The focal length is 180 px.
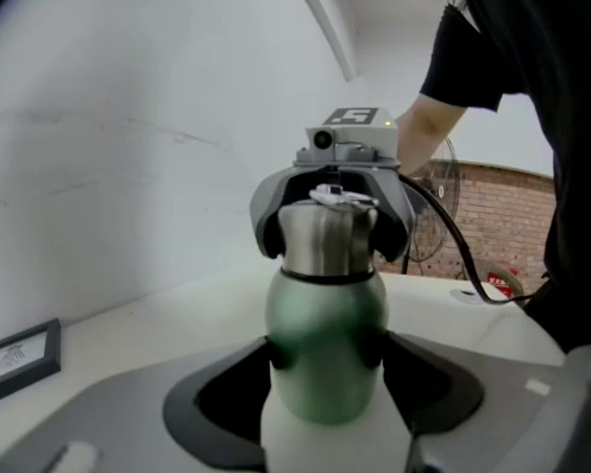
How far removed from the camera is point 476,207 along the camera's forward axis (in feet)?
3.820

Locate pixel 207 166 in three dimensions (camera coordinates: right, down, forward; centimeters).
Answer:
(-19.2, -15.1, 36.9)

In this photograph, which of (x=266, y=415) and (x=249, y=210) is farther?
(x=249, y=210)

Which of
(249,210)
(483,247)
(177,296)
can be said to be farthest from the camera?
(483,247)

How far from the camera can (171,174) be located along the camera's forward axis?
30.4 centimetres

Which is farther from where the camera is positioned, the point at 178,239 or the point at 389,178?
the point at 178,239

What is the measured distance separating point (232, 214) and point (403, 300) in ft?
1.359

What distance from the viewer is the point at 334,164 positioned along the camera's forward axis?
0.164 metres

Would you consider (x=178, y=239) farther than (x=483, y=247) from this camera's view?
No

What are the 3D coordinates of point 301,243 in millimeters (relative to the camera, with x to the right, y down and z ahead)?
(3, 3, 86)

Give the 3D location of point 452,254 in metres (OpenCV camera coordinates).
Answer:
(1.476, 0.149, 1.313)

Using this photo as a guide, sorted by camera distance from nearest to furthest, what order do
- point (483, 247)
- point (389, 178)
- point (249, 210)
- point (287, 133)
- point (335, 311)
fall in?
point (335, 311) < point (389, 178) < point (249, 210) < point (287, 133) < point (483, 247)

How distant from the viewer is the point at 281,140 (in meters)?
0.587

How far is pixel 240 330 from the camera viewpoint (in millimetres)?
198

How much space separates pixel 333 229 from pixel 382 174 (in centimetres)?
9.0

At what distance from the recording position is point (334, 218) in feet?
0.253

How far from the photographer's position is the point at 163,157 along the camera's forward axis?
11.19 inches

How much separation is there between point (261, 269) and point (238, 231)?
4.54 inches

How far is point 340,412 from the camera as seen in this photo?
0.084 metres

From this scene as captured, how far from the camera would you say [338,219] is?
3.04 inches

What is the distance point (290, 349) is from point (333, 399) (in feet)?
0.151

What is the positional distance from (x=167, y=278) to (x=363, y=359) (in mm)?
362

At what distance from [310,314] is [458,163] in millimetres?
1983
